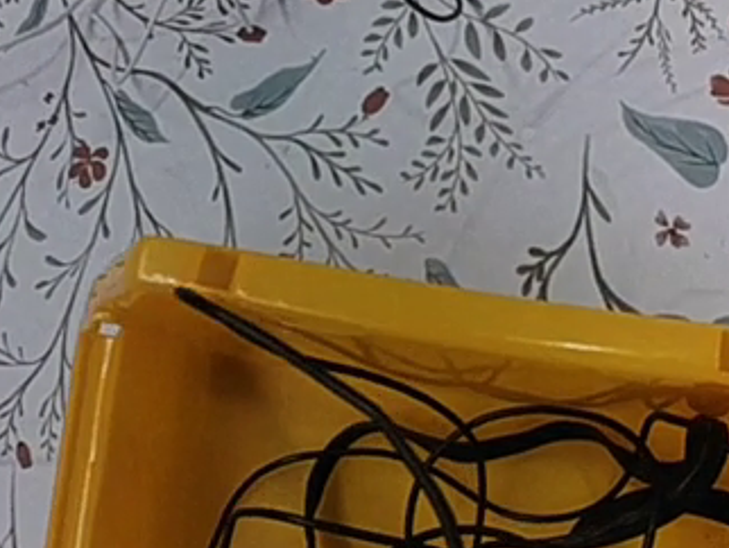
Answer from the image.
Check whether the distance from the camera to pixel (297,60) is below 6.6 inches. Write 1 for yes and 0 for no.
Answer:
0
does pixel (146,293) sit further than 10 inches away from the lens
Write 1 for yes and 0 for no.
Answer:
0
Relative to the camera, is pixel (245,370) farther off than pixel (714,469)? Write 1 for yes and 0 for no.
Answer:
1
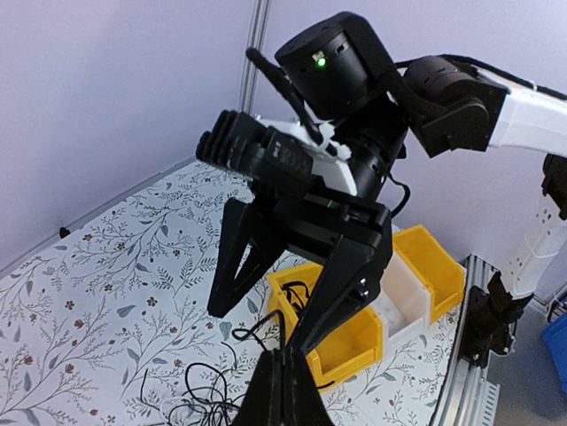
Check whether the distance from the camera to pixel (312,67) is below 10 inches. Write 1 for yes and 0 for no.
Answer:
1
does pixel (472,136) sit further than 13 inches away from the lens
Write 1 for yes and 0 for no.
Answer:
0
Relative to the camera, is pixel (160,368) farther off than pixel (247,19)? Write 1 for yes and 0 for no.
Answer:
0
